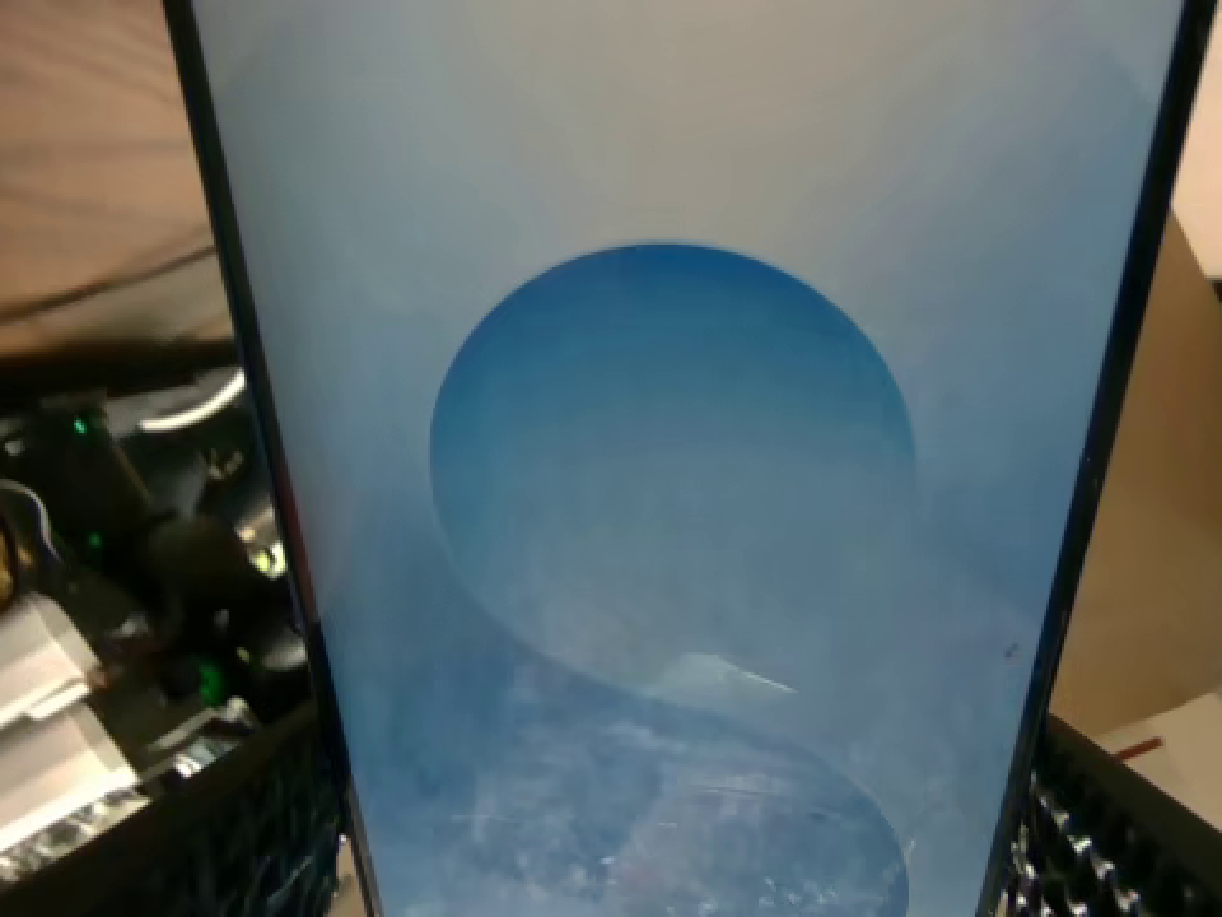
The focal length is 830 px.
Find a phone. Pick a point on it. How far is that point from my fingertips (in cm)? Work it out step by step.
Where the fingertips would meet: at (675, 753), depth: about 9.5 cm
Phone: at (686, 263), depth: about 6.9 cm
Ahead = object depth - fingertip depth = 6.9 - 9.5 = -2.6 cm
Right of the fingertips: about 0.1 cm
Down from the fingertips: about -5.0 cm
Total distance = sqrt(ahead^2 + right^2 + down^2) = sqrt((-2.6)^2 + 0.1^2 + (-5.0)^2) = 5.6 cm
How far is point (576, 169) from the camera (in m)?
0.066
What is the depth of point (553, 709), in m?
0.087
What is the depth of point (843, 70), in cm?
6.2
